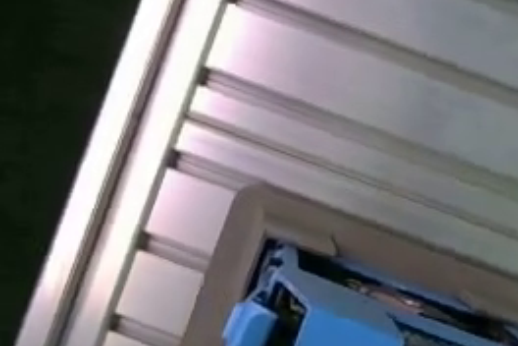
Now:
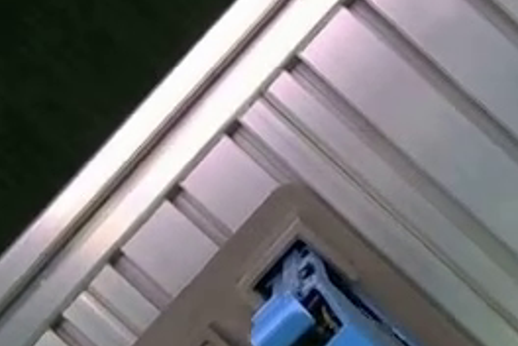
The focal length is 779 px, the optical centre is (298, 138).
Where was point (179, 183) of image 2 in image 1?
[144, 229]
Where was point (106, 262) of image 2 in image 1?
[108, 329]
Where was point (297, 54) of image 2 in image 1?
[204, 64]
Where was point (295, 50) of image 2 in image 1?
[200, 61]
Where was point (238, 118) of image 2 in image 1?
[174, 147]
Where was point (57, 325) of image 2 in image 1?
out of view
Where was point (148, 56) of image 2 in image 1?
hidden
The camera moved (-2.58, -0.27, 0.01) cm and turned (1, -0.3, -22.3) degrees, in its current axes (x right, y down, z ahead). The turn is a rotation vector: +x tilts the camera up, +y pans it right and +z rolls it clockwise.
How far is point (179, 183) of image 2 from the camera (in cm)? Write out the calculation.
Same point in image 1: (144, 229)
Lens distortion: small
With the camera's turn undone = (144, 229) rotated by (-1, 0.3, 22.3) degrees = (122, 178)
Parallax in x = 122 - 179 = -57 px
Pixels from centre = 122 - 298 = -176 px
Depth = (focal length * move right - pixels from centre * move ahead) / parallax = (779 * (-2.58) - (-176) * 0.01) / (-57) = (-2009.82 - (-1.76)) / (-57) = -2008.06 / (-57) = 35.2 cm
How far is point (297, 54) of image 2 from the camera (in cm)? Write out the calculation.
Same point in image 1: (204, 64)
Lens distortion: small
With the camera's turn undone = (204, 64) rotated by (-1, 0.3, 22.3) degrees = (241, 48)
Parallax in x = 241 - 297 = -56 px
Pixels from centre = 241 - 298 = -57 px
Depth = (focal length * move right - pixels from centre * move ahead) / parallax = (779 * (-2.58) - (-57) * 0.01) / (-56) = (-2009.82 - (-0.57)) / (-56) = -2009.25 / (-56) = 35.9 cm
